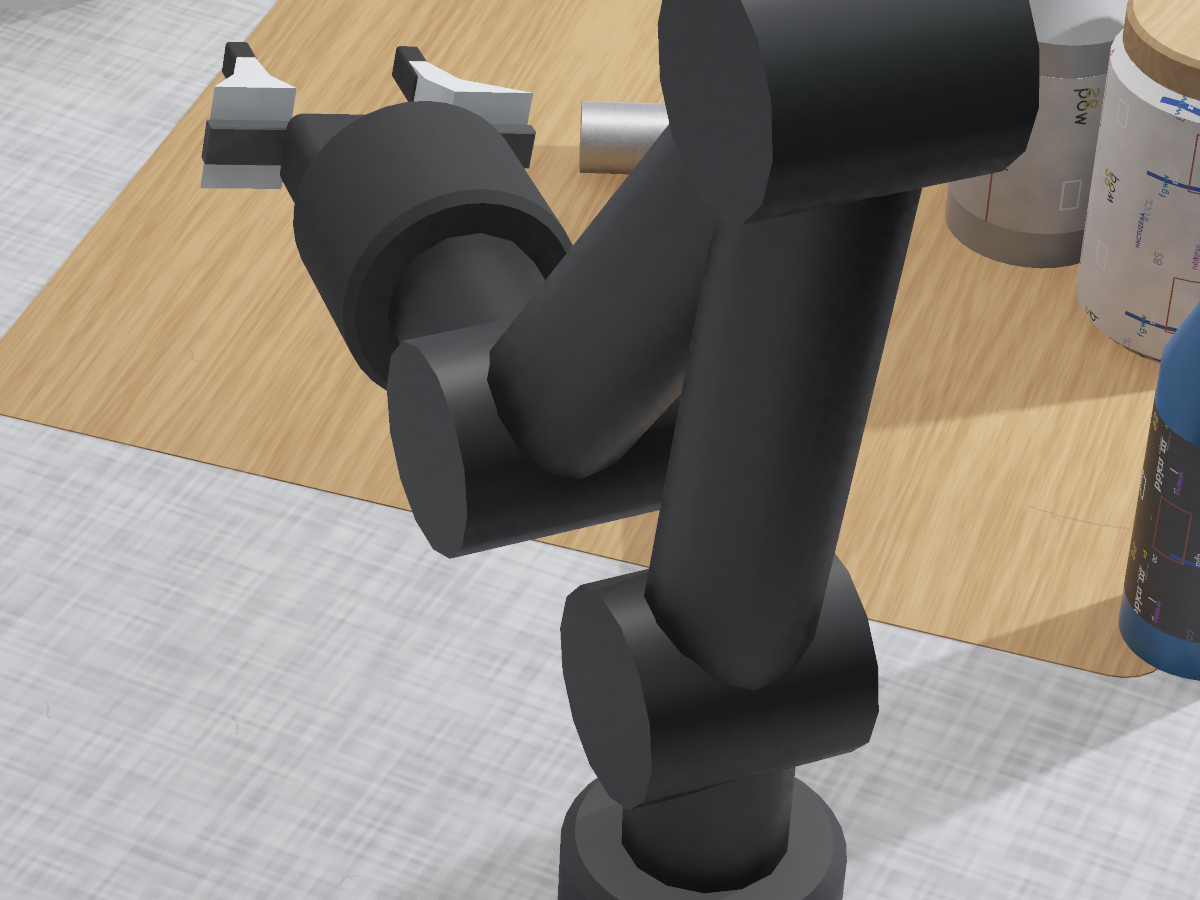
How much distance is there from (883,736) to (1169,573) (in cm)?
10.2

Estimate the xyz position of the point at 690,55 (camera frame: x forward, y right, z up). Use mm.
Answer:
(832, 21, 90)

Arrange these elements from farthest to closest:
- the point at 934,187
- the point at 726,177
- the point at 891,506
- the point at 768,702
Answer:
the point at 934,187, the point at 891,506, the point at 768,702, the point at 726,177

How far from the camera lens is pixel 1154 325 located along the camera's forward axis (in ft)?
4.16

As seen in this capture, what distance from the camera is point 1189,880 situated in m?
1.07

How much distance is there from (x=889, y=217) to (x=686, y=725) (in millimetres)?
174

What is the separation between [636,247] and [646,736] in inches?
5.45

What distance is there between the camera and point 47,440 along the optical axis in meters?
1.22

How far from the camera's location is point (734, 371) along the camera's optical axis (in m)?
0.88

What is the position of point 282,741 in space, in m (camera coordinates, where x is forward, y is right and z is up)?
(1.103, -0.096, -0.088)

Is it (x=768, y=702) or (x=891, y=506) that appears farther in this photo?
(x=891, y=506)

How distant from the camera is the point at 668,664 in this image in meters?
0.95

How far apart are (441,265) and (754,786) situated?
0.18 meters

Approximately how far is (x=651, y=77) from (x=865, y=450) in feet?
0.82

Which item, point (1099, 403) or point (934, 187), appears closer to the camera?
point (1099, 403)

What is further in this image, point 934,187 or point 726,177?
point 934,187

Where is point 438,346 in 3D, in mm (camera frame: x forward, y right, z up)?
(1002, -44, 28)

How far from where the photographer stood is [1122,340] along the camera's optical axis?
127.9 centimetres

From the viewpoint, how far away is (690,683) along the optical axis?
955mm

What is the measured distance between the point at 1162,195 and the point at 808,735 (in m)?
0.34

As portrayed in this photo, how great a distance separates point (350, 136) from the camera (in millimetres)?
1101

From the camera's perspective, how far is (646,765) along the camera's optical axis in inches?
37.76

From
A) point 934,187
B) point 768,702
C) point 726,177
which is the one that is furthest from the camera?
point 934,187
